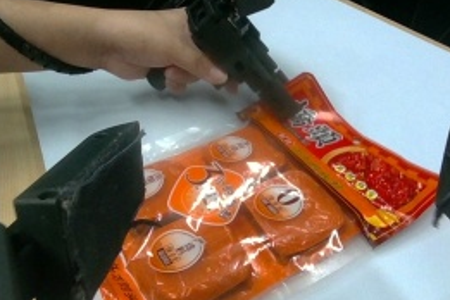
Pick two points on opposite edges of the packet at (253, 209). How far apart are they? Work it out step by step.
Real span ~ 24.1 cm
Endpoints: (104, 297), (369, 142)
Span in the image = sqrt((369 - 104)**2 + (297 - 142)**2) = 307 px
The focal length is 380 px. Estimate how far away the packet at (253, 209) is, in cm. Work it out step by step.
Distance from the camera = focal length * real span / span in the image = 380 * 24.1 / 307 = 29.8 cm
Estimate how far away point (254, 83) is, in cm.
33.5
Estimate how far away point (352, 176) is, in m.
0.306
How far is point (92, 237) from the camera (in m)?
0.072
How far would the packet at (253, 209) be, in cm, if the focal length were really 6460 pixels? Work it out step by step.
Distance from the camera = focal length * real span / span in the image = 6460 * 24.1 / 307 = 507.1 cm
